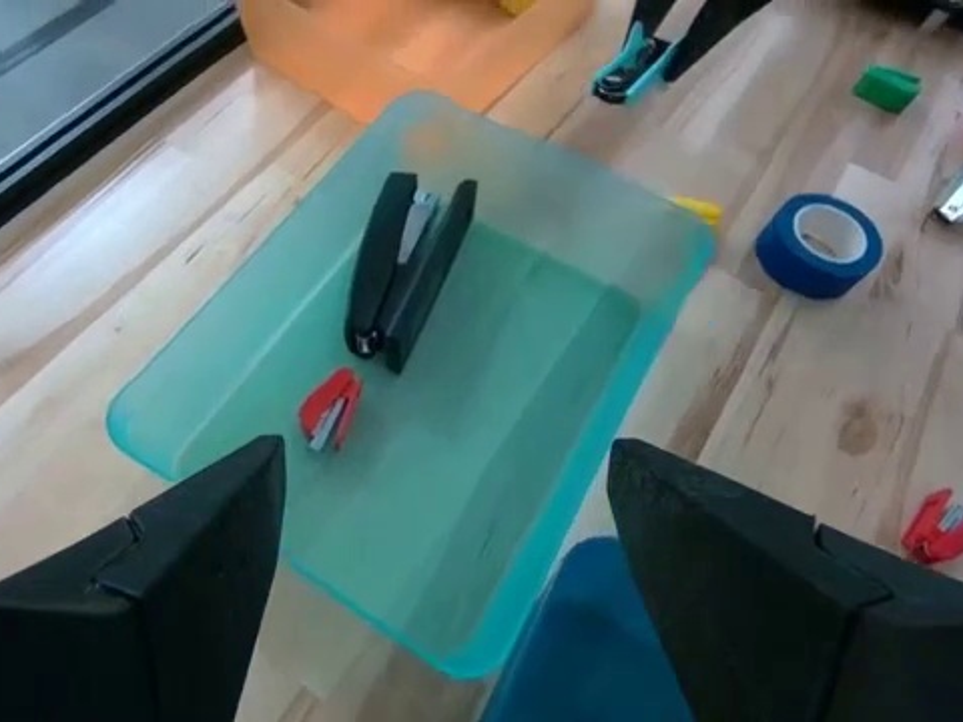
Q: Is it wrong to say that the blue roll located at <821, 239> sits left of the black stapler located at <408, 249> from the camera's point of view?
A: yes
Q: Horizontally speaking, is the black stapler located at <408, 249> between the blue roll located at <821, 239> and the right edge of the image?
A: no
